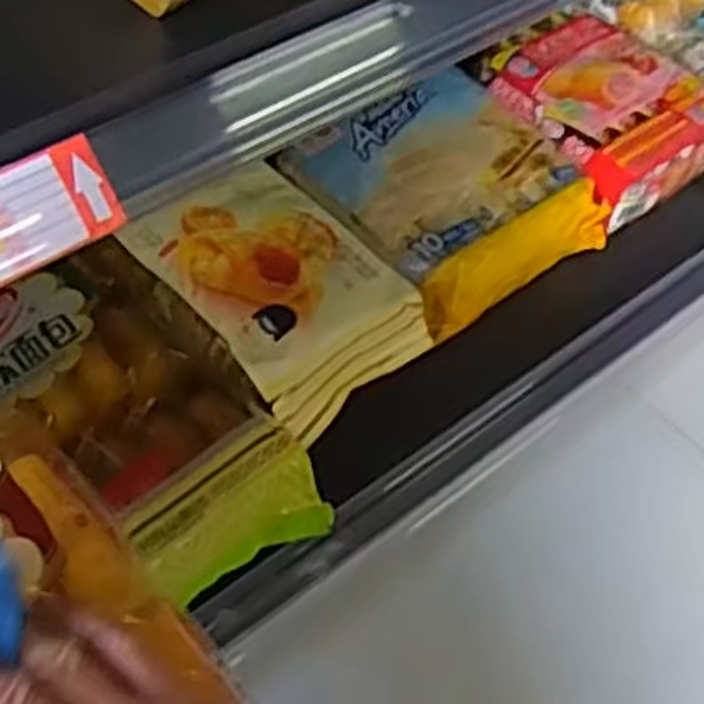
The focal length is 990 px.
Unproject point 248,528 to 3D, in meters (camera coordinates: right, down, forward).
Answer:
(-0.061, 0.102, 0.584)

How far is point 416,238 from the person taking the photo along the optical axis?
705mm

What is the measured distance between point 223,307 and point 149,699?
0.345 meters

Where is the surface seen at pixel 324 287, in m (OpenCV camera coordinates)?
(-0.019, -0.044, 0.669)

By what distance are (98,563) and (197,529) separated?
0.162 meters

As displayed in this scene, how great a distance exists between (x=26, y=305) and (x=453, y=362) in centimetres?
42.4

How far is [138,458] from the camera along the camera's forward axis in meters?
0.587

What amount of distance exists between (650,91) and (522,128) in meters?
0.129

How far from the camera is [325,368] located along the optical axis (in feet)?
2.127

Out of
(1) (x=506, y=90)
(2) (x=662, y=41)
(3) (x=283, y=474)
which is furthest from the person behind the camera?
(2) (x=662, y=41)

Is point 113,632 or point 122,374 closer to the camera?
point 113,632

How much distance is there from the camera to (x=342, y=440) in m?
0.894

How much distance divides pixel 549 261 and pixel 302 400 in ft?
0.785

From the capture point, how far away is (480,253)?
709mm

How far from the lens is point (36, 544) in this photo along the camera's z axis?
37.3 cm

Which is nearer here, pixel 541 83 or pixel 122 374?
pixel 122 374

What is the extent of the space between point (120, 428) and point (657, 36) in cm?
59.4

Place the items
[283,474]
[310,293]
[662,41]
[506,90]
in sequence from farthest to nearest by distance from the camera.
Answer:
[662,41] > [506,90] > [310,293] > [283,474]

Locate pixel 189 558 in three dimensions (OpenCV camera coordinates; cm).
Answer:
(-9.3, 11.6, 56.4)

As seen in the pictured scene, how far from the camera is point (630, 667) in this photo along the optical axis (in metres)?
0.761

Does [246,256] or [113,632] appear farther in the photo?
[246,256]

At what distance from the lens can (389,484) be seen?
0.730 m

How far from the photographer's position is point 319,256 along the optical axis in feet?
2.245
